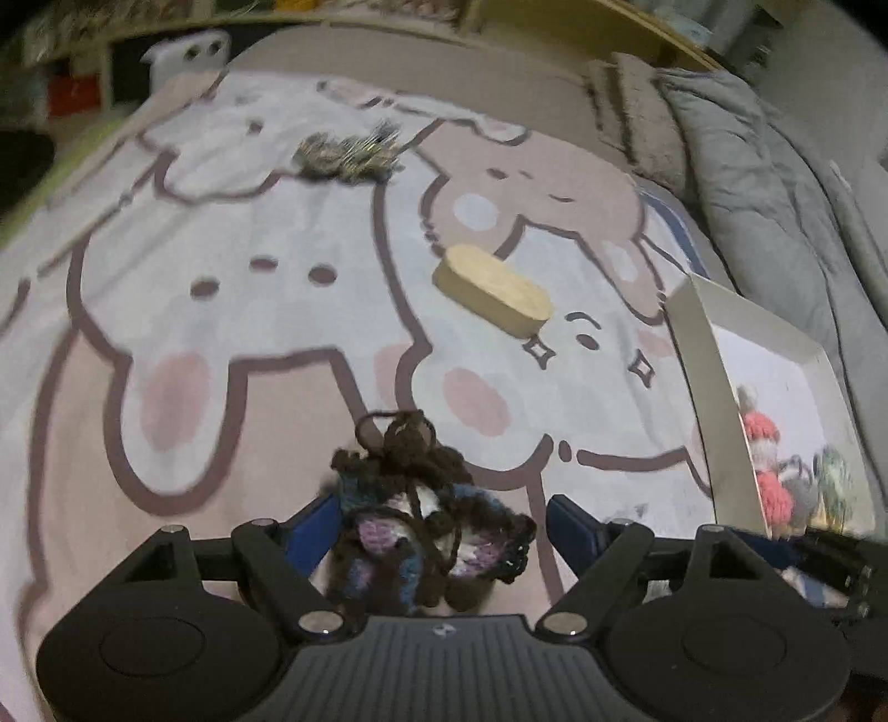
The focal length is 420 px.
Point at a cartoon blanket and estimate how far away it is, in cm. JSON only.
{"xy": [208, 311], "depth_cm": 22.3}
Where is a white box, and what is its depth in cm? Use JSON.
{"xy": [728, 342], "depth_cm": 38.9}
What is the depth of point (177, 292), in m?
0.221
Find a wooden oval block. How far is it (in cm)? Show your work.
Position in the image: (473, 276)
Opposite edges: (443, 258), (543, 322)
Span in the image = √((543 - 443)² + (322 - 258)²) = 119 px
True span ≈ 8.6 cm
Depth = focal length × true span / span in the image = 420 × 8.6 / 119 = 30.4 cm
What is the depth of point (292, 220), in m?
0.285
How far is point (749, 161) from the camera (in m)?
0.518
